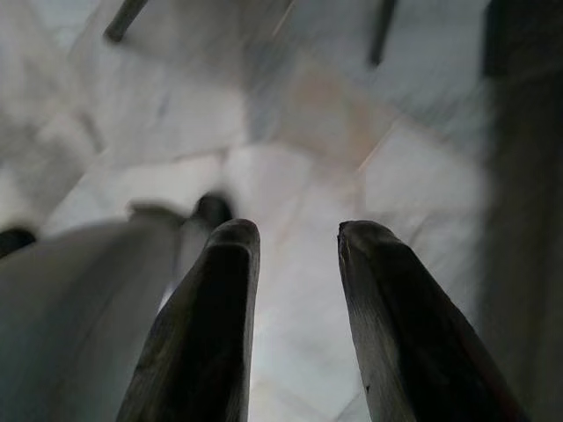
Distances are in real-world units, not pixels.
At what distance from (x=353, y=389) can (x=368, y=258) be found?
2.361ft

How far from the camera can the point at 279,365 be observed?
2.213ft

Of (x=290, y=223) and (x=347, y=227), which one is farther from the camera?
(x=290, y=223)

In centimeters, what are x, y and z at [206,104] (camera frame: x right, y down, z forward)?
(-13.0, -17.8, 61.4)

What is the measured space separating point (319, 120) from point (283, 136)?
0.228 feet

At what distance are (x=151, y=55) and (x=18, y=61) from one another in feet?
0.721

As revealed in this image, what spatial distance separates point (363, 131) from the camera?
0.631 metres

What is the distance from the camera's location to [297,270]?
2.167 ft

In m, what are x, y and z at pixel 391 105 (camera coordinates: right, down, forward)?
(0.194, -0.180, 0.627)

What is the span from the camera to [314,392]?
68.7 centimetres

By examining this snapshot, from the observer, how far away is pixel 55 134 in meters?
0.610

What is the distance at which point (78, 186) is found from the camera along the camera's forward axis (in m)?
0.625

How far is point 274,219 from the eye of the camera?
2.123 feet

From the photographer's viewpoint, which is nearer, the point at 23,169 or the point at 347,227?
the point at 347,227

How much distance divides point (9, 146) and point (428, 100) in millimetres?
736

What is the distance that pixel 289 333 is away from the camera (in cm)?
66.8

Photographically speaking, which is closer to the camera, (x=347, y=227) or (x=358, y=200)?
(x=347, y=227)

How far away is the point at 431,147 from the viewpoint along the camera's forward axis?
64.8cm

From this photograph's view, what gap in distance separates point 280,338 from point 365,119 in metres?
0.431

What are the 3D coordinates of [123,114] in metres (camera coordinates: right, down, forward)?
(-0.272, -0.159, 0.612)

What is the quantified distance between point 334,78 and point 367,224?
1.893 feet
